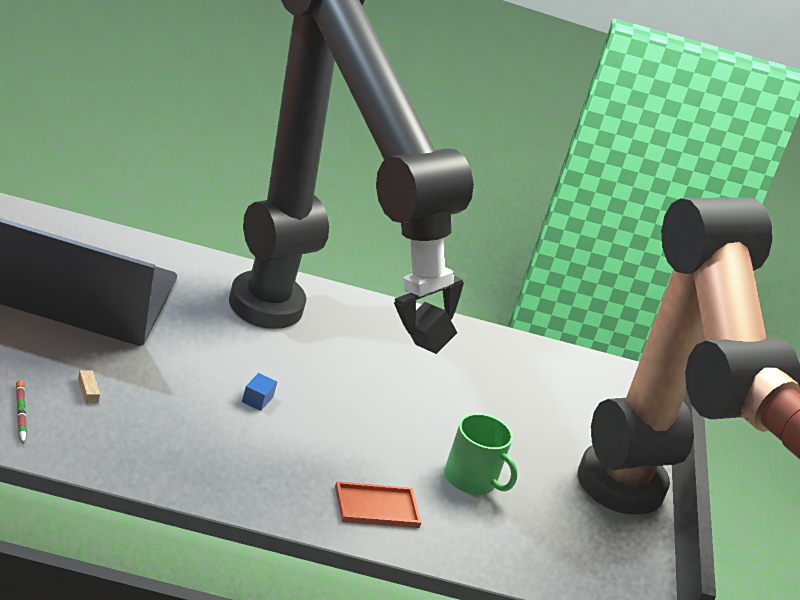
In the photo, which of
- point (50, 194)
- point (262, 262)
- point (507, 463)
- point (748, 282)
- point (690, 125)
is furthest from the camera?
point (50, 194)

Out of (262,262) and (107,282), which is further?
(262,262)

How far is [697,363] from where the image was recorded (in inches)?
103.40

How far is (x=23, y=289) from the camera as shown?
292.8 centimetres

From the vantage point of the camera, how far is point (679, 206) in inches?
107.07

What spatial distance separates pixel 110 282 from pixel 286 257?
312 mm

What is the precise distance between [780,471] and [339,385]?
1688mm

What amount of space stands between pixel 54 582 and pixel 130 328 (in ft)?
2.23

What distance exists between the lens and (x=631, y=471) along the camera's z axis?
9.567ft

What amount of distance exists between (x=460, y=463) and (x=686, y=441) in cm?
34.4

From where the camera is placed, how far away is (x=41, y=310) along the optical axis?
9.707 ft

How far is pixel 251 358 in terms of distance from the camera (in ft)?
9.90

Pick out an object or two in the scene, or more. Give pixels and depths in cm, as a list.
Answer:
- cube [432, 328]: 277.0 cm
- mug [480, 455]: 283.6 cm

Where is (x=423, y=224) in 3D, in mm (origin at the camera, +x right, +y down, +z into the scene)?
(33, -105, 2699)

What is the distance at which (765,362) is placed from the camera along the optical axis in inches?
101.98

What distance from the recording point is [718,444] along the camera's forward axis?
4.41 m

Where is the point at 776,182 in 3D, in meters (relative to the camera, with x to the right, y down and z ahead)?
(1.085, -0.339, 5.573)

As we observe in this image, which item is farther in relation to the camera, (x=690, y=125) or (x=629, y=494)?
(x=690, y=125)
